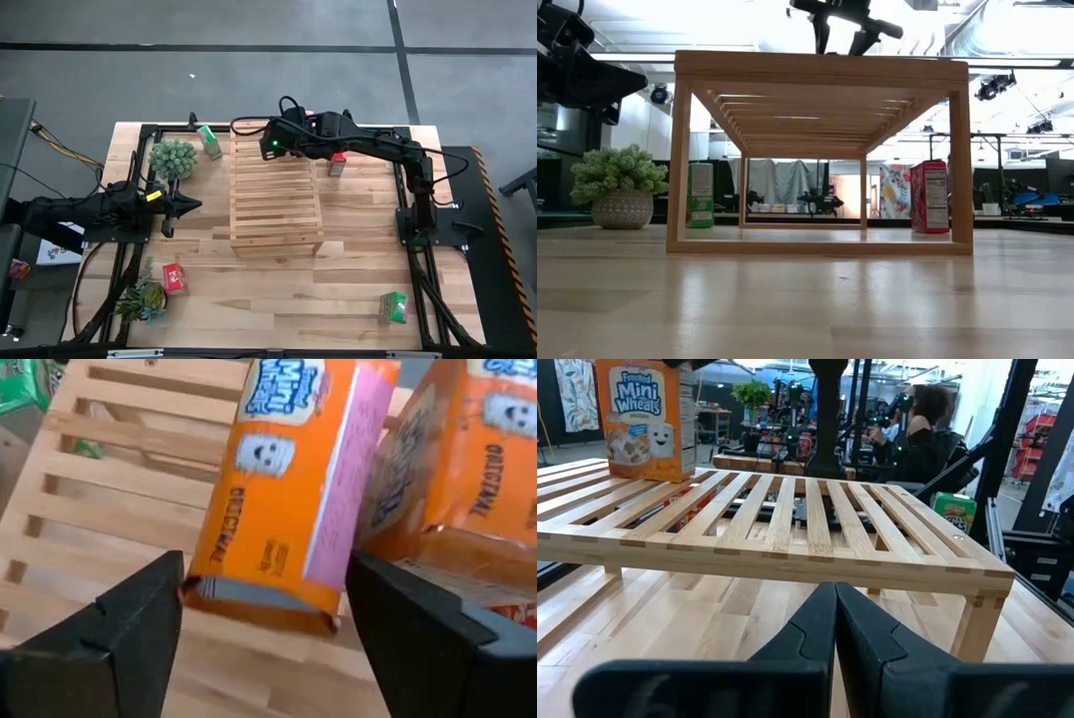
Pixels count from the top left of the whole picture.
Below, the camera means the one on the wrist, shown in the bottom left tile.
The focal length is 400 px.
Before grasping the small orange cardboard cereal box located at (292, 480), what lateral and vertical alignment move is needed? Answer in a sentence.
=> For the TCP to aim directly at the small orange cardboard cereal box located at (292, 480), the required in-plane correction is 0.2 inches to the right and 1.0 inches up.
